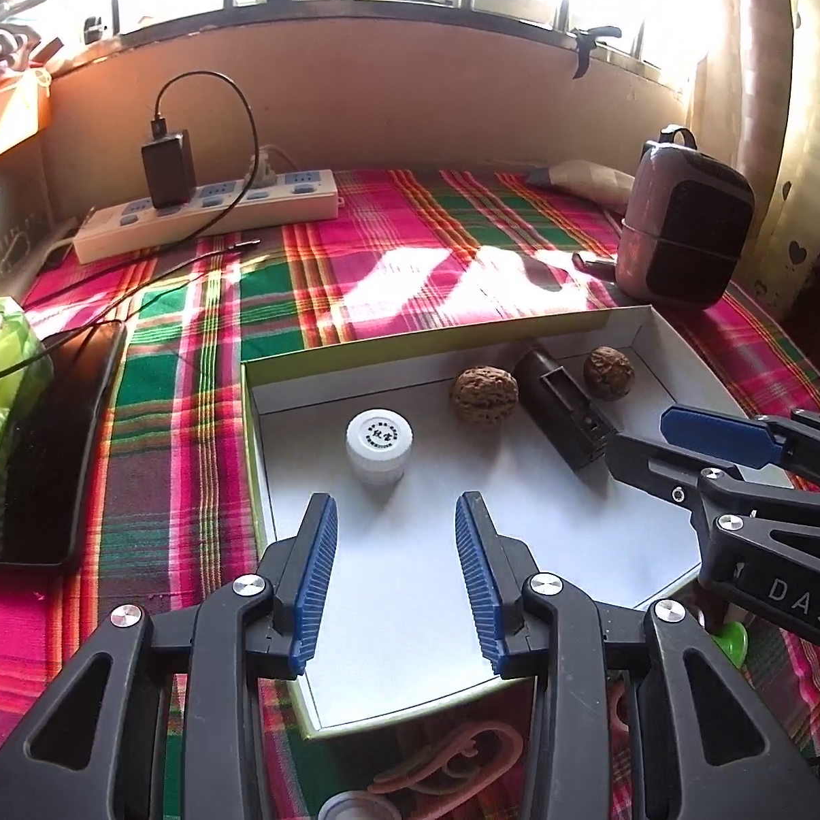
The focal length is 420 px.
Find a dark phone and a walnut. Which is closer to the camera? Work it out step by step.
Dark phone: at (38, 471), depth ≈ 15.2 cm
Walnut: at (484, 394), depth ≈ 18.1 cm
Depths: 15.2 < 18.1
Closer to the camera: dark phone
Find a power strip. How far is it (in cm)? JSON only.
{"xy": [294, 197], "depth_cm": 32.1}
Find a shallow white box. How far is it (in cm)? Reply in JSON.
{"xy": [397, 652], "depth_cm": 12.9}
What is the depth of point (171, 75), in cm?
31.5
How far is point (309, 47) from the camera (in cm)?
34.0
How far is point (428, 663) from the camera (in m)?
0.127
